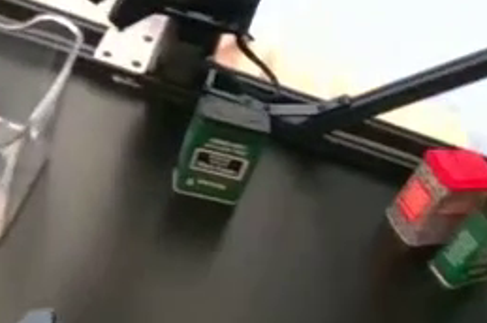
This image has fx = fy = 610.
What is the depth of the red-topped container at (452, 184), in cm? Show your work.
Physical span ≈ 10.1 cm
Edge pixels: (399, 234), (478, 154)
Apparent span = sqrt((478 - 399)^2 + (234 - 154)^2) = 112 px
Depth = focal length * physical span / apparent span = 610 * 10.1 / 112 = 55.0 cm
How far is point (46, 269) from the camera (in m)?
0.425
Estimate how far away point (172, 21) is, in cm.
56.6
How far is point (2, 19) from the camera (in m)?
0.594
